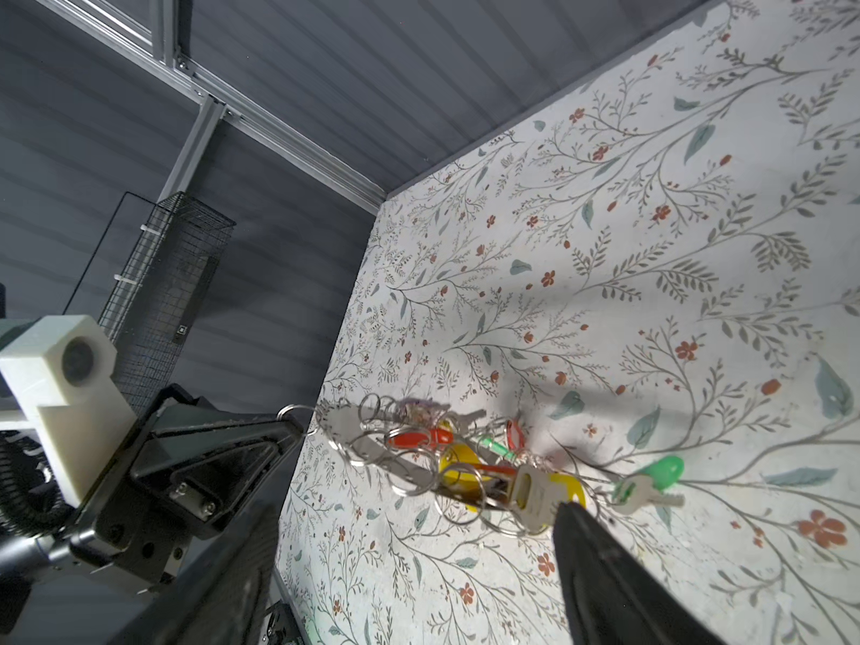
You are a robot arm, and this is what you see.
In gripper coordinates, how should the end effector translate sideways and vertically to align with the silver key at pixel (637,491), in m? 0.149 m to the right, then 0.119 m down
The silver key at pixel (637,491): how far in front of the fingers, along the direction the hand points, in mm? about 102 mm
